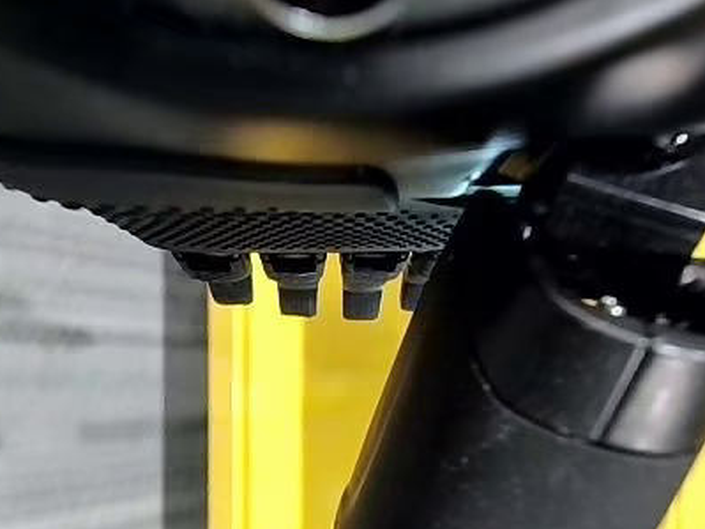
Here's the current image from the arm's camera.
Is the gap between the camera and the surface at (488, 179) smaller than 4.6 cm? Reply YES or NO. NO
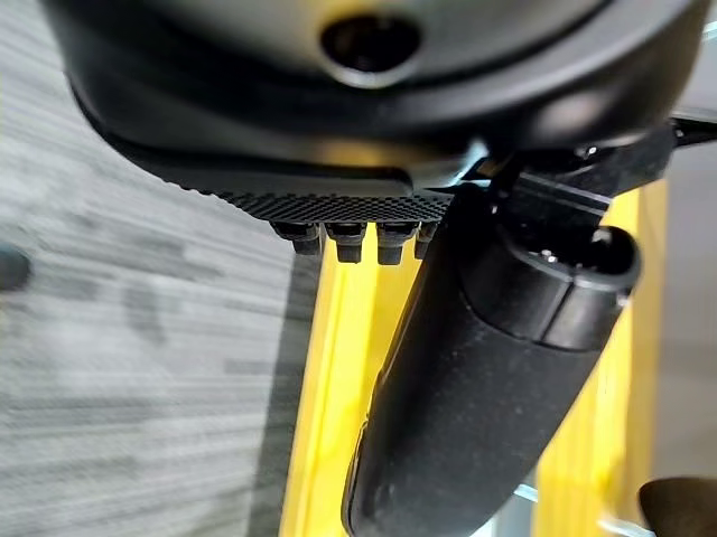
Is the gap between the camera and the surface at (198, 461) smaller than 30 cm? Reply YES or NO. NO
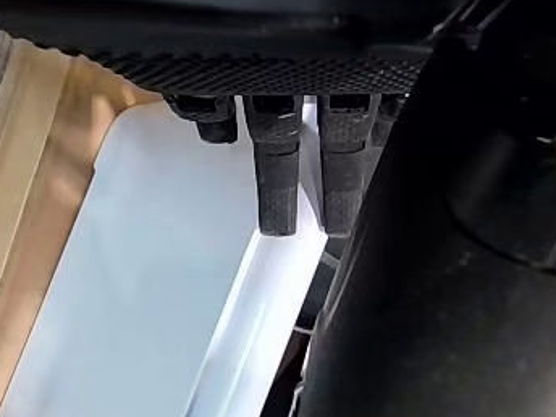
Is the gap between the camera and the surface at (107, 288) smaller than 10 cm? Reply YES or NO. NO
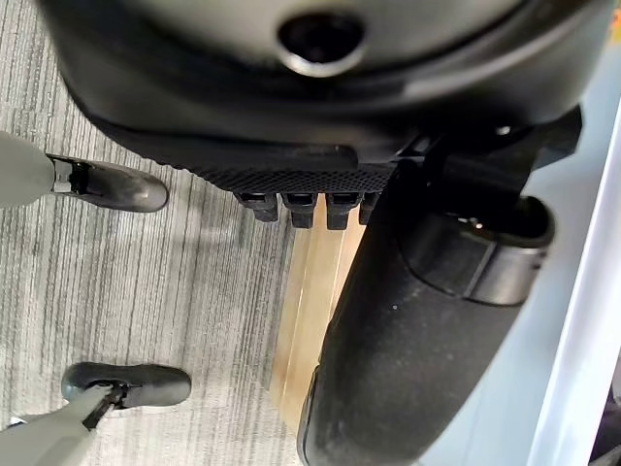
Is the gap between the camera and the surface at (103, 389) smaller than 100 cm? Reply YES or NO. YES
